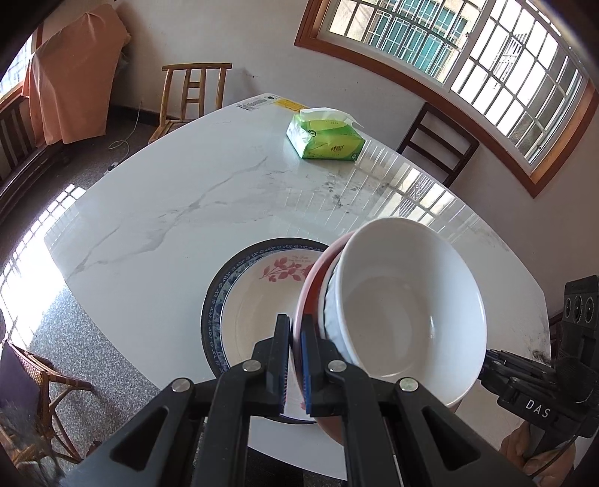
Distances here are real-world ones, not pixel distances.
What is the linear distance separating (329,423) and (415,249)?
117mm

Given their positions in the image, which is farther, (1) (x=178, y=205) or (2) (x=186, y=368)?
(1) (x=178, y=205)

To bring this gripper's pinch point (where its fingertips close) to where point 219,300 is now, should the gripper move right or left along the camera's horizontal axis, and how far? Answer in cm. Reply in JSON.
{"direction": "left", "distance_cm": 6.8}

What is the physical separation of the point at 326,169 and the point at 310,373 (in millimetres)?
384

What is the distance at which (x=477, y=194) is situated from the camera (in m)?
0.906

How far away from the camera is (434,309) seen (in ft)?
0.463

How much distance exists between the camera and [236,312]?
0.652 ft

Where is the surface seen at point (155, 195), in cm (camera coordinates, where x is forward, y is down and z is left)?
(27.6, -9.1, 20.0)

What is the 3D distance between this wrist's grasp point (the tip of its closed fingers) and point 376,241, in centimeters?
6.7

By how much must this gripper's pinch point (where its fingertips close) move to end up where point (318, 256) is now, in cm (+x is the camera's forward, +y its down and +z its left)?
(11.4, -3.7, -2.4)

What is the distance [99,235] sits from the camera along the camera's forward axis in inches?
8.72

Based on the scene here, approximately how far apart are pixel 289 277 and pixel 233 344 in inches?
3.57

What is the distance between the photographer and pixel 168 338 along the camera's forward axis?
0.633ft

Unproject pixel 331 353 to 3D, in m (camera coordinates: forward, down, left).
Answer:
(0.083, 0.036, -0.014)

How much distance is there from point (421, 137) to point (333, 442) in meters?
1.170

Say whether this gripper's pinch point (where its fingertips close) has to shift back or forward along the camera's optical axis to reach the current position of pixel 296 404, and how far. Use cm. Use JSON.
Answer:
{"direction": "forward", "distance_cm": 2.2}

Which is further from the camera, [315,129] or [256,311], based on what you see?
[315,129]

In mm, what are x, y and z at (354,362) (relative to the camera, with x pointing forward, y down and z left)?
(81, 40, -23)

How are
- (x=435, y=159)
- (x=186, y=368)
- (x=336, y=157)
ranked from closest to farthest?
(x=186, y=368) → (x=336, y=157) → (x=435, y=159)

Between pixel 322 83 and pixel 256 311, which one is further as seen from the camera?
pixel 322 83

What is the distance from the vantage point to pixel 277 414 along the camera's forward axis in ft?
0.208

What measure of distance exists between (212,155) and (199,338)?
11.61 inches

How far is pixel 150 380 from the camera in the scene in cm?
16.6

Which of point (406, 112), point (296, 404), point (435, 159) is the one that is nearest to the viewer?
point (296, 404)

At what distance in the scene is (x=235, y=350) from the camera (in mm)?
181

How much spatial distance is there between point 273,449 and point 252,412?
0.530 ft

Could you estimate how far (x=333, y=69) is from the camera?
0.792 meters
